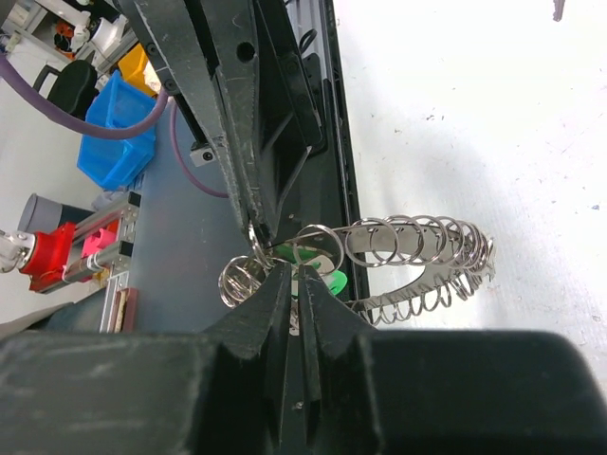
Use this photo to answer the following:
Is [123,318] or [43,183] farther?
[43,183]

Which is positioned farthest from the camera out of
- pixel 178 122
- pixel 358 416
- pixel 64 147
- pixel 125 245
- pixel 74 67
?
pixel 64 147

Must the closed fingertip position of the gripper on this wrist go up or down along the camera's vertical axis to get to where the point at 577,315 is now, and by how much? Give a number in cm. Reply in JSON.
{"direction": "down", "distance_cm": 5.4}

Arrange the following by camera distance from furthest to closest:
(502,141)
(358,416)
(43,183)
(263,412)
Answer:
(43,183) > (502,141) > (263,412) > (358,416)

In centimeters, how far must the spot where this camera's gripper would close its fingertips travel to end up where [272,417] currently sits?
7.0

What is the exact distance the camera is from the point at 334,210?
490 mm

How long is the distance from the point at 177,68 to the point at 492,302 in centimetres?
32.2

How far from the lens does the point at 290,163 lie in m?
0.199

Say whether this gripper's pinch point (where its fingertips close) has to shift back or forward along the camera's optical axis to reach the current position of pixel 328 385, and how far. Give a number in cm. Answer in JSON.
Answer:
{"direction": "back", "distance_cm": 10.0}

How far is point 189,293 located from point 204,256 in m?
0.066

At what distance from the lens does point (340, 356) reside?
41 mm

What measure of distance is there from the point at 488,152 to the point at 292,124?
27.7 centimetres

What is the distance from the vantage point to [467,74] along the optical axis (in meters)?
0.438

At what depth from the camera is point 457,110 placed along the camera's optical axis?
16.90 inches

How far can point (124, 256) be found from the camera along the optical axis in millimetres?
777

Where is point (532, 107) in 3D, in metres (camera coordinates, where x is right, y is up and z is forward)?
(0.236, 0.121, 0.378)

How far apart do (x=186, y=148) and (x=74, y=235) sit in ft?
1.408

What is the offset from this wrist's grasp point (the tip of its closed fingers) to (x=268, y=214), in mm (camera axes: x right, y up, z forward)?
(-10, 23, 4)

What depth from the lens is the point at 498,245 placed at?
354 millimetres

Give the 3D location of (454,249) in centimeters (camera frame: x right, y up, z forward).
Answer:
(7.4, -1.1, 18.0)

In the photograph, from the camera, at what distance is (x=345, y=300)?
0.437 m

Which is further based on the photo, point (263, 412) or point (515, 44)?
point (515, 44)

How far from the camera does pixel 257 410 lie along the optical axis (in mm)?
58

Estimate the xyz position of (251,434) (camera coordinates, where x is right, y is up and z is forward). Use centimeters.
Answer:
(-0.9, -3.6, 6.4)

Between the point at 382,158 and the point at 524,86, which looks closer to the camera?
the point at 524,86

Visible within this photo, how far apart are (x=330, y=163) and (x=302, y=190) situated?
0.055 metres

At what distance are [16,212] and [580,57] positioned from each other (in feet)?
8.317
